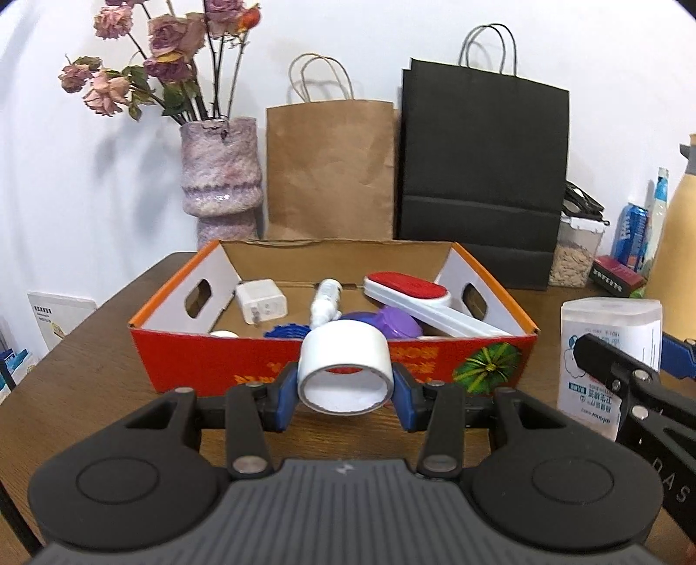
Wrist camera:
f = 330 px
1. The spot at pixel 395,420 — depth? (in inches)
roughly 9.4 in
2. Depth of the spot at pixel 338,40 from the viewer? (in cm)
roughly 42.5 cm
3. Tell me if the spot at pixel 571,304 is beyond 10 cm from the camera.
yes
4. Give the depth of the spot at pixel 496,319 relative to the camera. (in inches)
roughly 11.3 in
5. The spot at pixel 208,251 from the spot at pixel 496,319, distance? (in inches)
roughly 13.3 in
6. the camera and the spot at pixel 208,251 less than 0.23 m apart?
no
